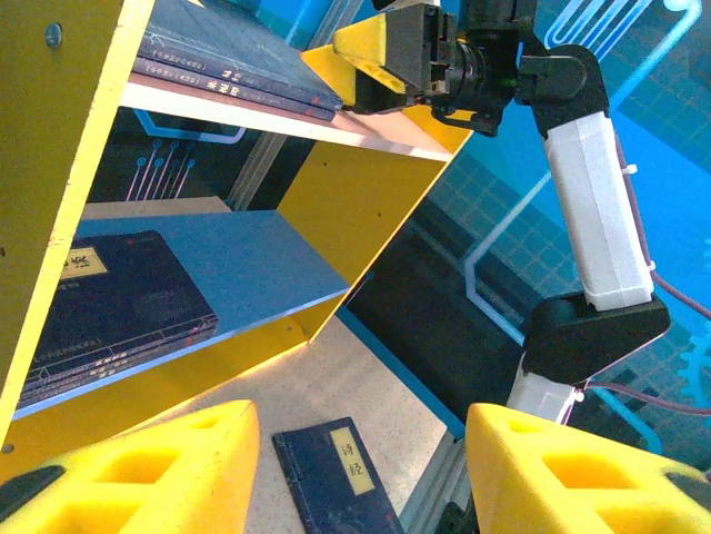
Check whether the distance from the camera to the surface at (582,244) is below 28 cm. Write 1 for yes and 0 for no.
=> 0
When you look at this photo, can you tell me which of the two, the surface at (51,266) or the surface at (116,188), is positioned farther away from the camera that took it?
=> the surface at (116,188)
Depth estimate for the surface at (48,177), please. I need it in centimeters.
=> about 21.4 cm
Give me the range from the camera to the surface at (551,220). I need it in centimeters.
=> about 74.8 cm
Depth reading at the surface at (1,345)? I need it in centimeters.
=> about 27.1 cm
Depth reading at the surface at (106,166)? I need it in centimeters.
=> about 71.2 cm
